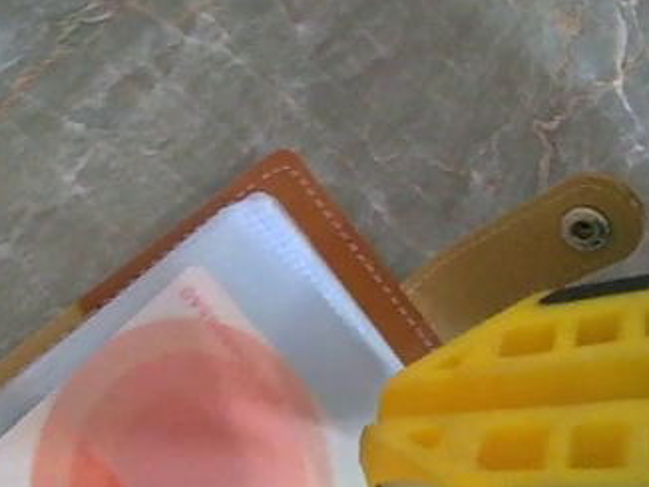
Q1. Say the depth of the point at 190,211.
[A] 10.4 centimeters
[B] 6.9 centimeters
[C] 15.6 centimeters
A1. [C]

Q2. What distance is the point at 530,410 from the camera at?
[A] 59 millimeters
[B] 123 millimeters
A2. [B]

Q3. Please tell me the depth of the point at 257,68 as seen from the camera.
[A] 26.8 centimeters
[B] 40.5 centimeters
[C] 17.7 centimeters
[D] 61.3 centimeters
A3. [C]

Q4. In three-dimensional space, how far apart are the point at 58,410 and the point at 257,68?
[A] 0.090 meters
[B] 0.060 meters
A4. [A]

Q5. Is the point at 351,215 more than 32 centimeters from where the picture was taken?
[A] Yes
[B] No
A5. [B]

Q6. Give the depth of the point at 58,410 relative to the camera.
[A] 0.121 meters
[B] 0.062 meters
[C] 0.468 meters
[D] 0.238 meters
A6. [A]

